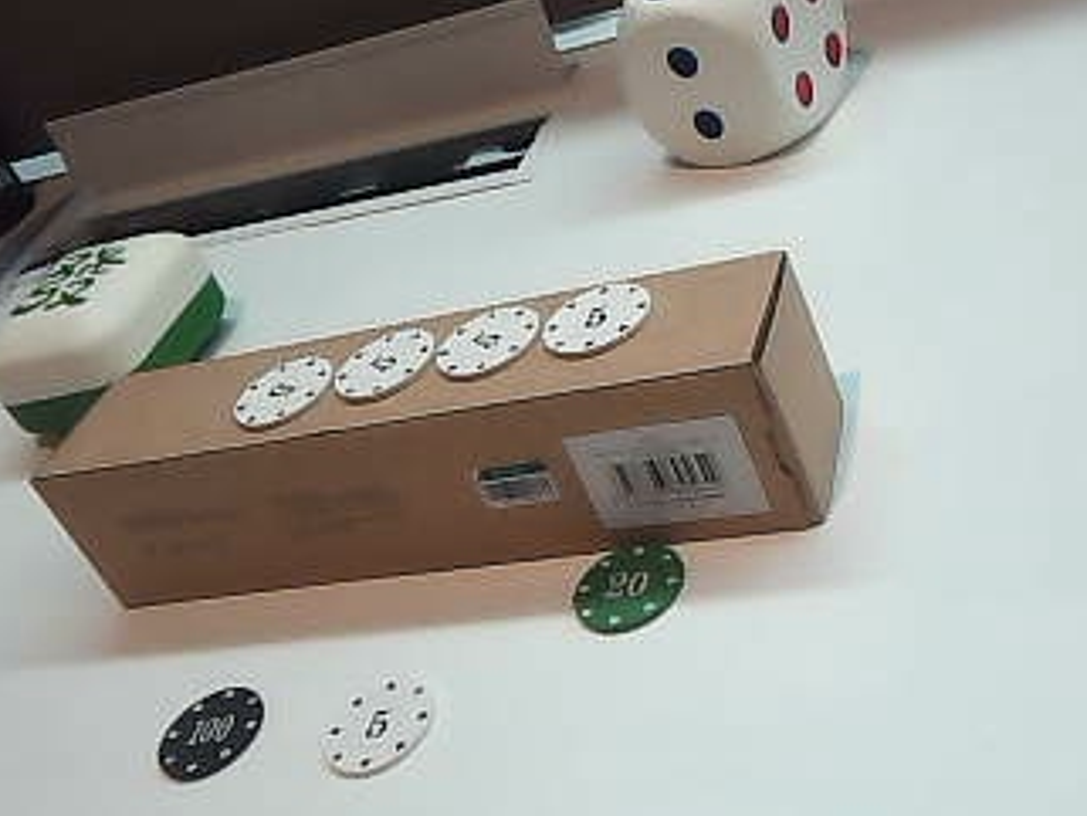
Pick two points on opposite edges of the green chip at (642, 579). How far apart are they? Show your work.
Real size ≈ 3.8 cm
Opposite edges: (579, 618), (677, 559)
Size in pixels = √((677 - 579)² + (618 - 559)²) = 114 px
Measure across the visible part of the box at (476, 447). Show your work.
Real size ≈ 29.7 cm
Opposite edges: (66, 524), (835, 380)
Size in pixels = √((835 - 66)² + (524 - 380)²) = 782 px
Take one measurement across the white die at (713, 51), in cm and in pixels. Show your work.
Real size ≈ 10.8 cm
Opposite edges: (623, 69), (846, 25)
Size in pixels = √((846 - 623)² + (69 - 25)²) = 227 px
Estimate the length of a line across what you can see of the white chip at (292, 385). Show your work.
Real size ≈ 3.9 cm
Opposite edges: (238, 422), (328, 362)
Size in pixels = √((328 - 238)² + (422 - 362)²) = 108 px
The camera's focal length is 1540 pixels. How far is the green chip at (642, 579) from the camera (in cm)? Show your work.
Distance from the camera = focal length · real size / size in pixels = 1540 · 3.8 / 114 = 51.3 cm
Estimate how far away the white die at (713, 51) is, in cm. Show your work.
Distance from the camera = focal length · real size / size in pixels = 1540 · 10.8 / 227 = 73.3 cm
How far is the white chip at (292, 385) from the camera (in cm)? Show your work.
Distance from the camera = focal length · real size / size in pixels = 1540 · 3.9 / 108 = 55.6 cm
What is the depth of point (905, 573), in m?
0.466
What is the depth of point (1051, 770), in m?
0.390
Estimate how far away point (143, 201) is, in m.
0.989
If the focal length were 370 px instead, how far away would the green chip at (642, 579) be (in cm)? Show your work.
Distance from the camera = focal length · real size / size in pixels = 370 · 3.8 / 114 = 12.3 cm
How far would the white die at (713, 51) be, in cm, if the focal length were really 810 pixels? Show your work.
Distance from the camera = focal length · real size / size in pixels = 810 · 10.8 / 227 = 38.5 cm
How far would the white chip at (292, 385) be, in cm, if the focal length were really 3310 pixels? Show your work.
Distance from the camera = focal length · real size / size in pixels = 3310 · 3.9 / 108 = 119.5 cm
